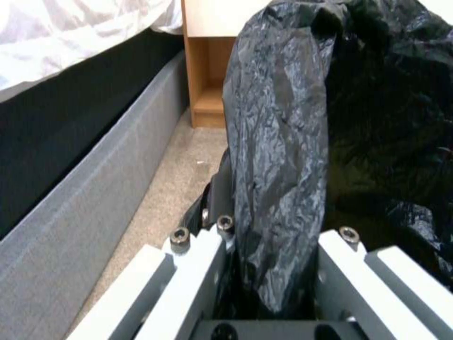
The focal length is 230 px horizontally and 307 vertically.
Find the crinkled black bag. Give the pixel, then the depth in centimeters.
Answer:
(278, 155), 9.2 centimeters

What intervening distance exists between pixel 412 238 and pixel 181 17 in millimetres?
856

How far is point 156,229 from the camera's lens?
2.000ft

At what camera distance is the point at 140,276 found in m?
0.07

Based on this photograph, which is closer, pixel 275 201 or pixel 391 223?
pixel 275 201

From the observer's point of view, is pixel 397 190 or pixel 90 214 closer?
pixel 397 190

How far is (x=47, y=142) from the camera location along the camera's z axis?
414 millimetres

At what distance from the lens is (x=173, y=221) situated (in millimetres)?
624

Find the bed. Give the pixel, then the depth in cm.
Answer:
(94, 189), 48.4 cm

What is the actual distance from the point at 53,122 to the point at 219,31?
560mm

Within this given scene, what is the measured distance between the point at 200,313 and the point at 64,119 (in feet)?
1.63

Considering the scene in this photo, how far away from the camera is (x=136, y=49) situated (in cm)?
68.8

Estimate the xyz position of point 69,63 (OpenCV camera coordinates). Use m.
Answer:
(-0.270, -0.137, 0.394)

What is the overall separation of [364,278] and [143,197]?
0.69 metres

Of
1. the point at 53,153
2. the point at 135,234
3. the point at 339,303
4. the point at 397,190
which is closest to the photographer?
the point at 339,303

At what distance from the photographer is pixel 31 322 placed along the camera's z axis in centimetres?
36.4

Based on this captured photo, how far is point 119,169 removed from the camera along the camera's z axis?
56.7cm

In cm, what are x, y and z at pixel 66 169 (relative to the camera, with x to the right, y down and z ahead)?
(-32.2, 0.0, 46.3)

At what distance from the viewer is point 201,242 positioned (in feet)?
0.29
